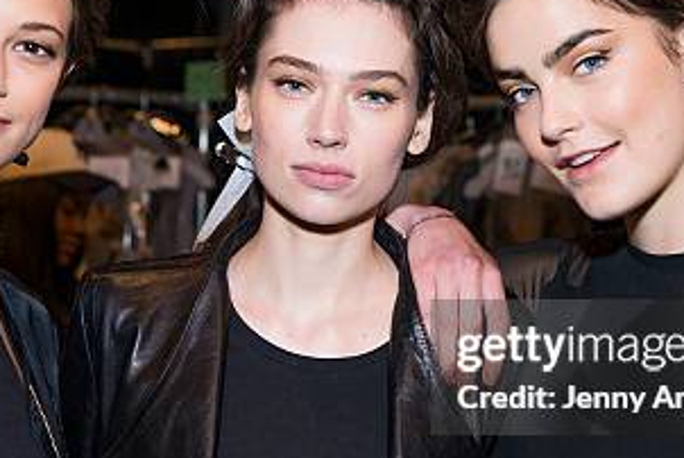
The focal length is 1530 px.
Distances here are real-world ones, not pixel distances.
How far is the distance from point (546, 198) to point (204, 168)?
46.8 inches

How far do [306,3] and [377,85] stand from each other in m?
0.17

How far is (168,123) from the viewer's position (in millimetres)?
4817

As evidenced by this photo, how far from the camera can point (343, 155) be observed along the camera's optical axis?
2136 mm

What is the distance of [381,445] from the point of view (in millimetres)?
2130

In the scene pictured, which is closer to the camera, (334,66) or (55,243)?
(334,66)

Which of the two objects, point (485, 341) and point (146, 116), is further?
point (146, 116)

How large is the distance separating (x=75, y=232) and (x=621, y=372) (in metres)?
2.89

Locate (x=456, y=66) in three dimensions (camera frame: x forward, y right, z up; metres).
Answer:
(2.29, 0.17, 0.24)

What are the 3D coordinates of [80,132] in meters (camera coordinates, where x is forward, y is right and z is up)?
(4.87, -0.83, 0.31)

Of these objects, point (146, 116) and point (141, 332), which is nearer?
point (141, 332)

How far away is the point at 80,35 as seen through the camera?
2.25m

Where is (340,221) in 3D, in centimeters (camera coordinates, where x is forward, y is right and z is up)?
(217, 0, 1)

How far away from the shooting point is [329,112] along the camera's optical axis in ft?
6.98

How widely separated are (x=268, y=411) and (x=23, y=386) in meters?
0.36

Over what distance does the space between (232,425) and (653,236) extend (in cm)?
63

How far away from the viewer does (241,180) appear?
240 centimetres

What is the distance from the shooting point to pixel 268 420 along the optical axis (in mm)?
2138

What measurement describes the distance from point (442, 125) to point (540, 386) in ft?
1.44

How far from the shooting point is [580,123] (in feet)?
6.40

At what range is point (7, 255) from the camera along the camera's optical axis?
4.44m
